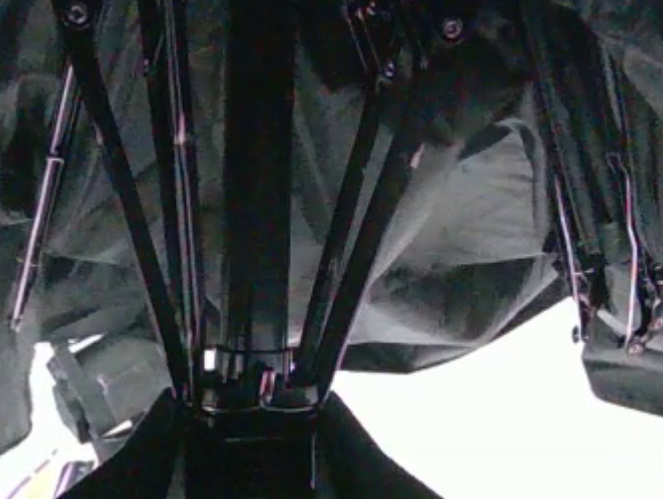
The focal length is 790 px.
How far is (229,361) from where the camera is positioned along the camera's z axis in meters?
0.118

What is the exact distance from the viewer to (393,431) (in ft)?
2.055

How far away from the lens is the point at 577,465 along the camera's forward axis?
0.571 meters

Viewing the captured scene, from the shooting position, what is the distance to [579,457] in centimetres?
57.8

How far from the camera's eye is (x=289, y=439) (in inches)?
4.76

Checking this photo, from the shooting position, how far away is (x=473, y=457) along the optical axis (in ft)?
1.945

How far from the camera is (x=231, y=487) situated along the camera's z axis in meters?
0.119

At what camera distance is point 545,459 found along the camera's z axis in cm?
58.1
